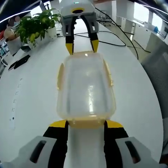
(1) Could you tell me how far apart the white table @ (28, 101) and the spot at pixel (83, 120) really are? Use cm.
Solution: That's roughly 24.2 centimeters.
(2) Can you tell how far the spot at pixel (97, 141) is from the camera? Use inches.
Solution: About 5.5 inches from the camera.
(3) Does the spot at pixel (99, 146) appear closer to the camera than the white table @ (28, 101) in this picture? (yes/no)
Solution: yes
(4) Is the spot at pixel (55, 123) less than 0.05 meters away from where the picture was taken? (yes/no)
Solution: no
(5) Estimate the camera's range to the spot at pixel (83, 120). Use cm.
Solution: The depth is 10.3 centimeters.
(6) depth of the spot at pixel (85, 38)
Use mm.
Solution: The spot at pixel (85, 38) sits about 421 millimeters away.
